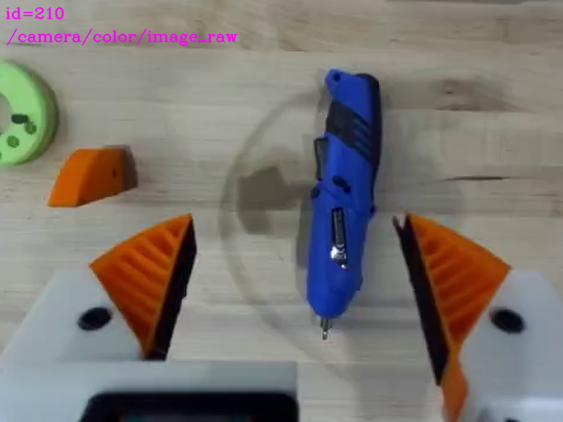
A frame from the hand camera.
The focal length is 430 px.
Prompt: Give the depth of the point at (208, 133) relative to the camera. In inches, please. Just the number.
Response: 14.8

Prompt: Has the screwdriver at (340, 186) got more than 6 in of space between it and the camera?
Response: yes

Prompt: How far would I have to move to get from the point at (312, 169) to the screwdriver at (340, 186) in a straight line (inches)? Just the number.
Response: 1.8

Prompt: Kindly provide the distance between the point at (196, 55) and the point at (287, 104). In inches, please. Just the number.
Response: 3.5

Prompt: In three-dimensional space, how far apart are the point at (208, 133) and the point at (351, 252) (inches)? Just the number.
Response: 6.3

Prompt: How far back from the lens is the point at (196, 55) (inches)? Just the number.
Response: 14.4

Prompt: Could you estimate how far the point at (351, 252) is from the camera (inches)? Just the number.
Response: 13.6

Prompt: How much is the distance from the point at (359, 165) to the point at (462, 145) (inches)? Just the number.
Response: 4.1

